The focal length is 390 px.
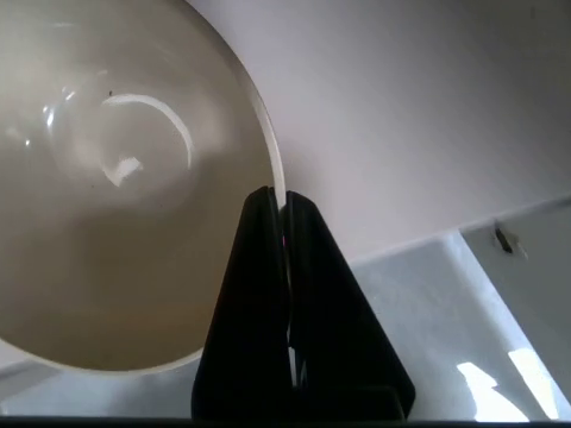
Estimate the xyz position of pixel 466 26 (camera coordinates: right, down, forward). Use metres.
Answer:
(0.088, -0.091, 0.196)

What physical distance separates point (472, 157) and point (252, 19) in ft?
0.449

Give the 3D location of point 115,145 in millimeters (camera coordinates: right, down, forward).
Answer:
(-81, -33, 179)

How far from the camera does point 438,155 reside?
0.195 metres

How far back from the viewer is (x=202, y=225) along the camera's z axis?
0.176 m

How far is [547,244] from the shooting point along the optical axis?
0.265 m

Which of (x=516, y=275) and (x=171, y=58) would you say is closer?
(x=171, y=58)

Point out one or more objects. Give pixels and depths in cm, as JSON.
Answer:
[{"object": "bowl", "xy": [75, 178], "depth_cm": 17.9}]

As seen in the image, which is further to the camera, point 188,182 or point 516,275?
point 516,275

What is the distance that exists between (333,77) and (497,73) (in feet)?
0.251

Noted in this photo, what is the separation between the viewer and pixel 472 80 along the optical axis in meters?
0.194

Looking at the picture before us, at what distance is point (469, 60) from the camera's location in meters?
0.195

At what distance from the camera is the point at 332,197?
202mm

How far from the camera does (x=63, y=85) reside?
16.6 cm

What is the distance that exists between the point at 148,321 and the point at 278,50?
0.508ft

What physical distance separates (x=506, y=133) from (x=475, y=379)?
0.480 m

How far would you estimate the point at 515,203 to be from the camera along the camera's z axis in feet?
0.614

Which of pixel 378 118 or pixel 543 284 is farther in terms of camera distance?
pixel 543 284
